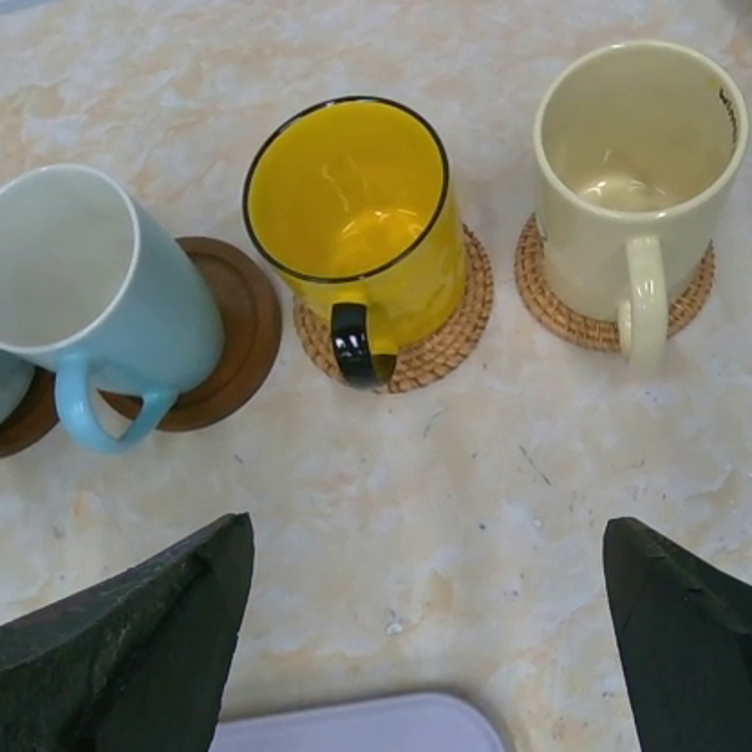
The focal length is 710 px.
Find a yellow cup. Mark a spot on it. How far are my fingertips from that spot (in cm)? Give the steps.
Where the fingertips would meet: at (428, 535), depth ≈ 14.9 cm
Yellow cup: at (351, 212), depth ≈ 36.0 cm
Ahead = object depth − fingertip depth = 36.0 − 14.9 = 21.1 cm
Right of the fingertips ≈ -4.5 cm
Down from the fingertips ≈ -13.6 cm
Total distance = √(ahead² + right² + down²) = √(21.1² + (-4.5)² + (-13.6)²) = 25.5 cm
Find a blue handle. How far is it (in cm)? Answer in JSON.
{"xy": [75, 405], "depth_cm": 27.1}
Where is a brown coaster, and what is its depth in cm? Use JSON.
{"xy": [429, 360], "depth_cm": 35.9}
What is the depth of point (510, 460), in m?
0.346
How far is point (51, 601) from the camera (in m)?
0.364
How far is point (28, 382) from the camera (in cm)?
36.8
